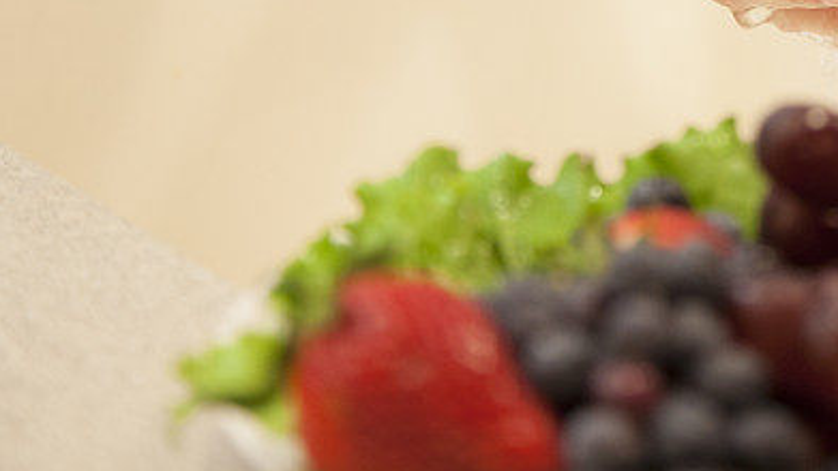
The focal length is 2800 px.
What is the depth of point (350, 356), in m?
0.454
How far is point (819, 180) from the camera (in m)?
0.515
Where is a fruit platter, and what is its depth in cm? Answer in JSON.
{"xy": [772, 341], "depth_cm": 47.3}
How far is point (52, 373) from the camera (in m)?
0.590
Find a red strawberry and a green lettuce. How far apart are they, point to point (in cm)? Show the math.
Red strawberry: at (419, 401), depth ≈ 45.1 cm
Green lettuce: at (464, 240), depth ≈ 55.0 cm
Difference across the image ≈ 1.7 cm
Depth difference = 55.0 - 45.1 = 9.9 cm
Distance = sqrt(difference across the image^2 + depth difference^2) = sqrt(1.7^2 + 9.9^2) = 10.0 cm
